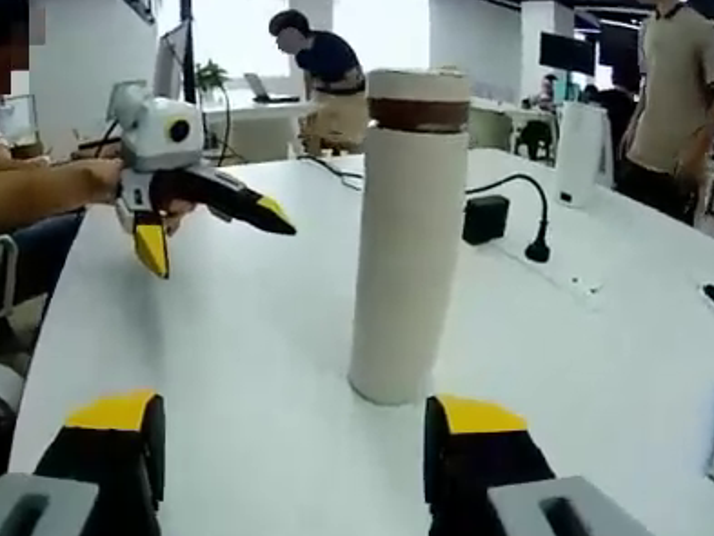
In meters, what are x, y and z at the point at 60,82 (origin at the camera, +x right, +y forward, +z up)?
(-3.102, 2.817, 1.938)

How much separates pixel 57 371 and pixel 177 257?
0.23m

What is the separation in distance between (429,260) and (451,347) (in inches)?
5.87

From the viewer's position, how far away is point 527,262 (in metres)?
0.49

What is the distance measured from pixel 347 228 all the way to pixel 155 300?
0.30m

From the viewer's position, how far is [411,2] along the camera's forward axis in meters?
4.48

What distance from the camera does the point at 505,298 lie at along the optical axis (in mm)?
416

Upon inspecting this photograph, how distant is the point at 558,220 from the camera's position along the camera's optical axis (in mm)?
650

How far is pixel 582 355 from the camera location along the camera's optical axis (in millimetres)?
328

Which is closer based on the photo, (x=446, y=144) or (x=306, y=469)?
(x=446, y=144)

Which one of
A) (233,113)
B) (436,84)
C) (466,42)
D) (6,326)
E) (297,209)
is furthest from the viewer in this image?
(466,42)

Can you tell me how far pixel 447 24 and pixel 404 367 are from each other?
19.724ft

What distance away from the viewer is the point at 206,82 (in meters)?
2.83

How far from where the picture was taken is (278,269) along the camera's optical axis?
44.2cm

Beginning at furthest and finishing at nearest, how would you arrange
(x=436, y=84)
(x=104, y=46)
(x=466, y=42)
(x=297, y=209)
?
(x=466, y=42) → (x=104, y=46) → (x=297, y=209) → (x=436, y=84)

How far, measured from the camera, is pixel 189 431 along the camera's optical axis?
0.760ft

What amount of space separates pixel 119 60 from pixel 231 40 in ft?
4.34

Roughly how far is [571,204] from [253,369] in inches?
28.28

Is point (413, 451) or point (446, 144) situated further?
point (413, 451)

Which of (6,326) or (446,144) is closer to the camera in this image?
(446,144)

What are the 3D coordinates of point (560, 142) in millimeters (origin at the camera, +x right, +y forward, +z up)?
(449, 713, 250)

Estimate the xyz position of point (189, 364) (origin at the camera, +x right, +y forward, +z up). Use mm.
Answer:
(-135, 290, -83)

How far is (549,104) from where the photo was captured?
3556 mm
